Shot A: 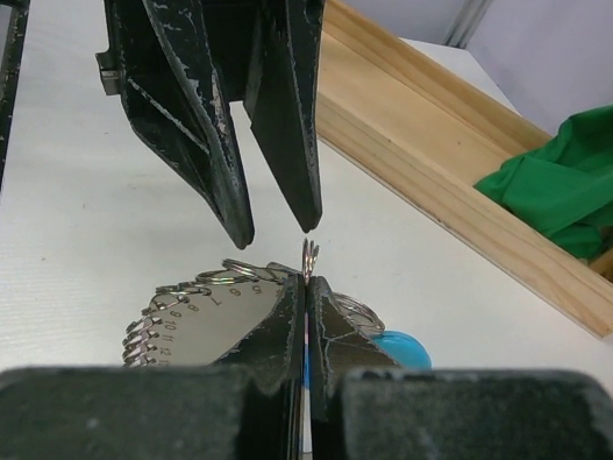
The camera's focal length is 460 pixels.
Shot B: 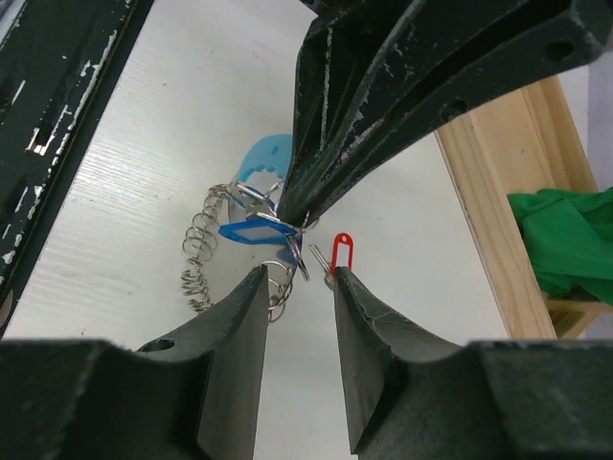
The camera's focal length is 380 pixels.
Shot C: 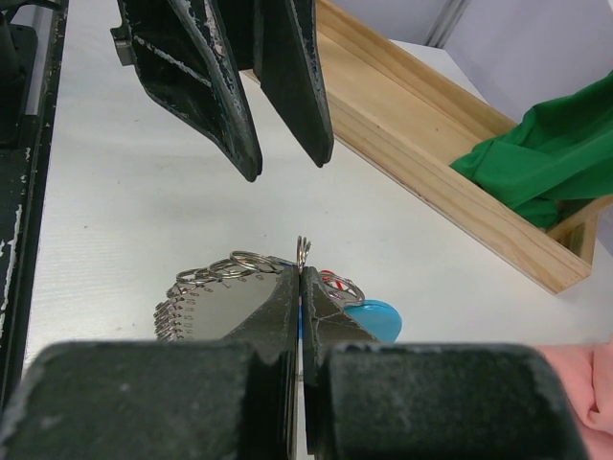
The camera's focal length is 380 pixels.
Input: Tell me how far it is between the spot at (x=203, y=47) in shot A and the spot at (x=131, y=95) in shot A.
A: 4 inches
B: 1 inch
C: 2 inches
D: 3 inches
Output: C
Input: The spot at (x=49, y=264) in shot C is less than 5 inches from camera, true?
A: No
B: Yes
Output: A
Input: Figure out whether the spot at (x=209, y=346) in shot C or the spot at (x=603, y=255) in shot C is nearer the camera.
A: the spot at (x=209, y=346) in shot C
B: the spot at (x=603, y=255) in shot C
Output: A
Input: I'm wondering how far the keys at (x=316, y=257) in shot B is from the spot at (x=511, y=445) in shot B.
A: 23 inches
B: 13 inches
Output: B
